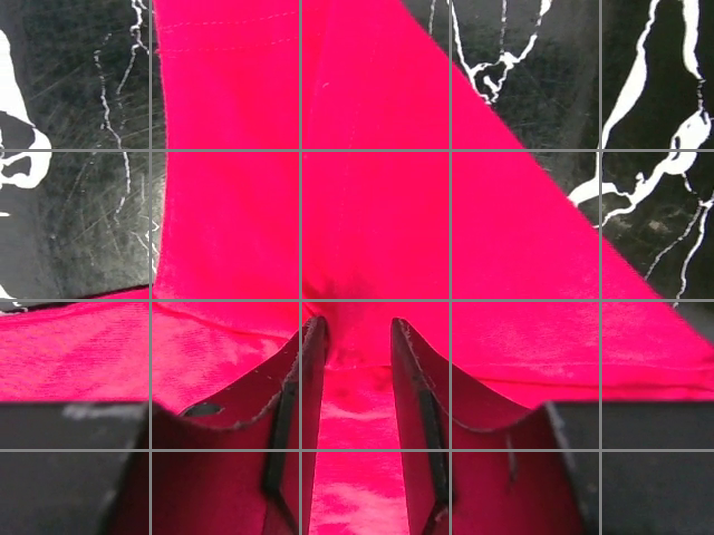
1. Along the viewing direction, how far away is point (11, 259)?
148 millimeters
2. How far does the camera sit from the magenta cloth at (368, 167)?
139 millimeters
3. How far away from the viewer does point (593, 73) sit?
137 millimeters
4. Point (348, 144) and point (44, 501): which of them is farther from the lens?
point (348, 144)
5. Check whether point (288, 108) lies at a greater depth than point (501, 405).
yes
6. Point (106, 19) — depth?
125 millimeters
